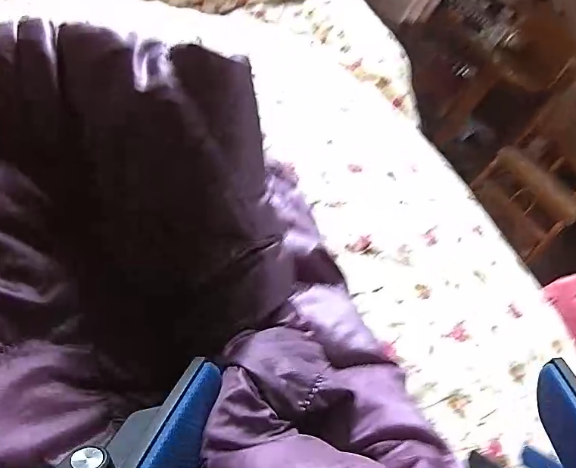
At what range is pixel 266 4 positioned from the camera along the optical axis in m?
1.001

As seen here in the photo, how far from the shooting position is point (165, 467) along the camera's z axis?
0.271 feet

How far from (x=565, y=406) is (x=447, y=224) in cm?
41.5

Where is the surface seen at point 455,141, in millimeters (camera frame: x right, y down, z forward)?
(650, -369, 1734)

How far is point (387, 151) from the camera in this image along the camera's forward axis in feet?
1.778

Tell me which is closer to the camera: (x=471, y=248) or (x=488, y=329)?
(x=488, y=329)

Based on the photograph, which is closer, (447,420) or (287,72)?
(447,420)

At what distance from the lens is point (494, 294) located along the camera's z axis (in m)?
0.426

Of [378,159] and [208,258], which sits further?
[378,159]

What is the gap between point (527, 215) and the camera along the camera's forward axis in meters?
1.599

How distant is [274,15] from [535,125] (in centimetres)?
111.3

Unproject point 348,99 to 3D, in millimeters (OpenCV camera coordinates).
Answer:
(77, -179, 602)

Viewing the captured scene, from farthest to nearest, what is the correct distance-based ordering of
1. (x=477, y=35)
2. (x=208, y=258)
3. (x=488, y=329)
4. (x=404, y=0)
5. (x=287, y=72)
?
(x=477, y=35), (x=404, y=0), (x=287, y=72), (x=488, y=329), (x=208, y=258)

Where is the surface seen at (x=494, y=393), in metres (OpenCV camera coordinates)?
(0.161, 0.129, 0.332)

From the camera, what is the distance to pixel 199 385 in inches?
4.18

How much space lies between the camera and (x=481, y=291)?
1.381 ft

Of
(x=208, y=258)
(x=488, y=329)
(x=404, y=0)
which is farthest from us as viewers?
(x=404, y=0)

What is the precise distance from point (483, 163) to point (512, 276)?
4.523 feet

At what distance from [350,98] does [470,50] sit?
117.0 cm

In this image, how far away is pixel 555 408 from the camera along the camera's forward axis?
0.089 meters

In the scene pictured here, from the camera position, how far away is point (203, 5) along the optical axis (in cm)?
94.2

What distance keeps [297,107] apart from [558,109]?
4.938 ft

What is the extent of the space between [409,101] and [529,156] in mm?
939
